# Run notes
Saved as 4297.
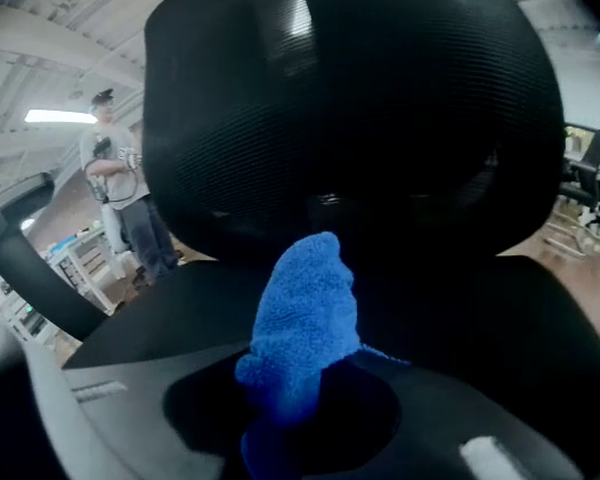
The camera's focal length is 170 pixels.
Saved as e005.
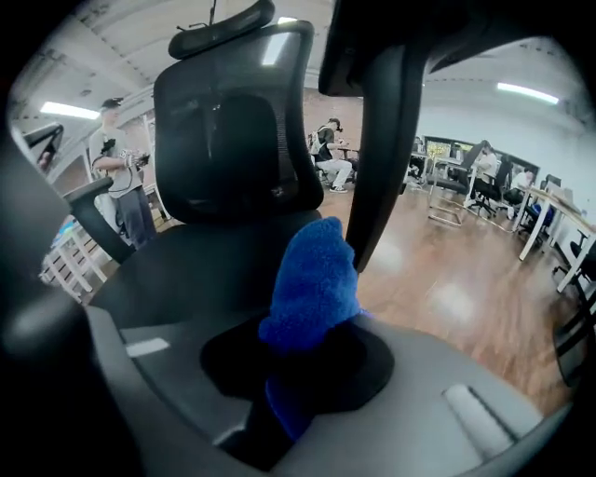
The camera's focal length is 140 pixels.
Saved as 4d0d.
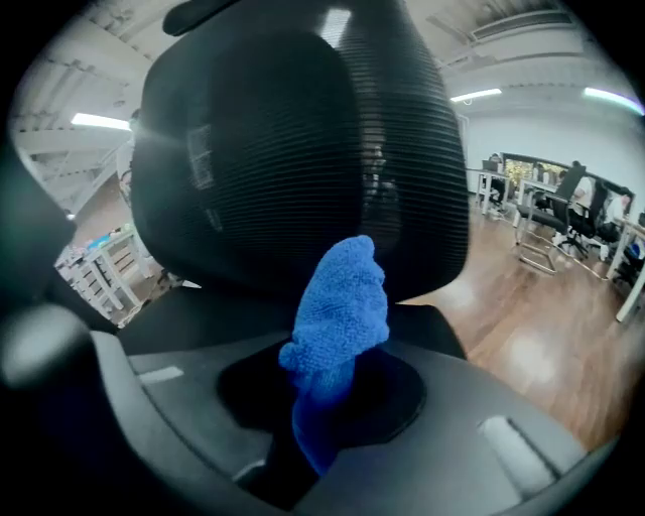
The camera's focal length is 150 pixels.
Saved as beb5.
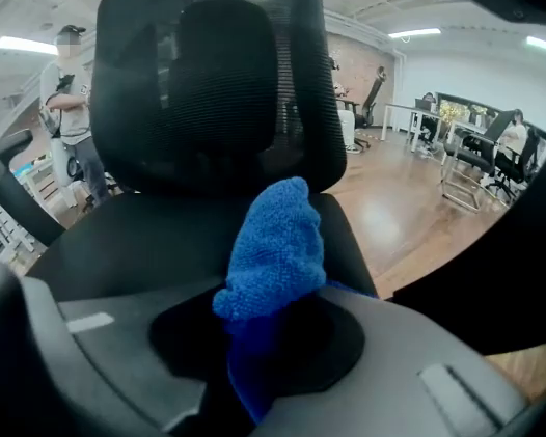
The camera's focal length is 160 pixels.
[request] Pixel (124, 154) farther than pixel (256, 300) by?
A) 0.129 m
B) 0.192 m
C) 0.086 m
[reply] A) 0.129 m
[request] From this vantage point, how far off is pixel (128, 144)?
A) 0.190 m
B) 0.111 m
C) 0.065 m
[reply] A) 0.190 m
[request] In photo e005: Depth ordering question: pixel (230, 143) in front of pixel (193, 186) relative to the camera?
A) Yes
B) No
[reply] A) Yes
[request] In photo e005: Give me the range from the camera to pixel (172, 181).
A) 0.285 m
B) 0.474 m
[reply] A) 0.285 m
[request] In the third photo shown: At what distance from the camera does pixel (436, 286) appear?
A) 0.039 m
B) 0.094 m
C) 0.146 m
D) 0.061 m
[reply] C) 0.146 m
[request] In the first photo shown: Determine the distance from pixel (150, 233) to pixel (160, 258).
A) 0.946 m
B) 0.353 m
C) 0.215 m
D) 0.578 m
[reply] C) 0.215 m
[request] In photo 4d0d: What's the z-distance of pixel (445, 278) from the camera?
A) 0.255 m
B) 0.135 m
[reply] B) 0.135 m
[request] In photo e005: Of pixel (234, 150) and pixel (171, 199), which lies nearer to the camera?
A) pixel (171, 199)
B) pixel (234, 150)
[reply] B) pixel (234, 150)
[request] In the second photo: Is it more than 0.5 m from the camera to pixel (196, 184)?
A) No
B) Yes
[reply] A) No
